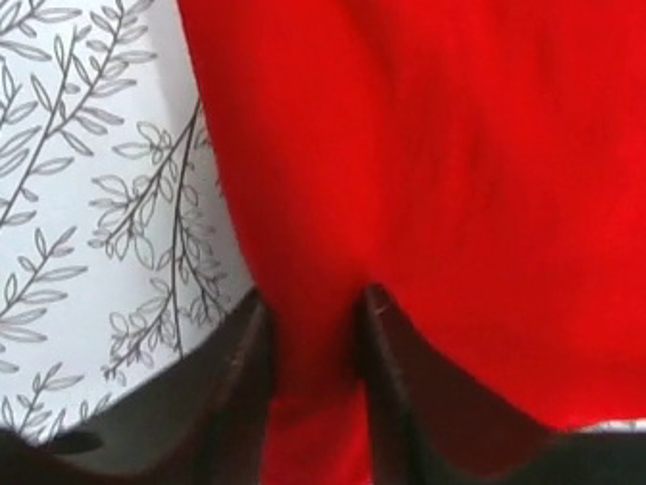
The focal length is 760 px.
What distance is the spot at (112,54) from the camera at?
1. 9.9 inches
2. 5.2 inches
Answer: 2
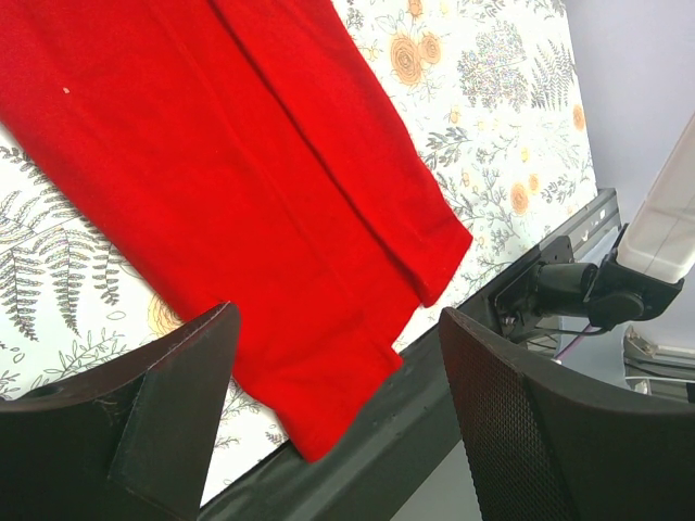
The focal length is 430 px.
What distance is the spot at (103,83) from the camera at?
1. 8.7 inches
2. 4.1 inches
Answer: 1
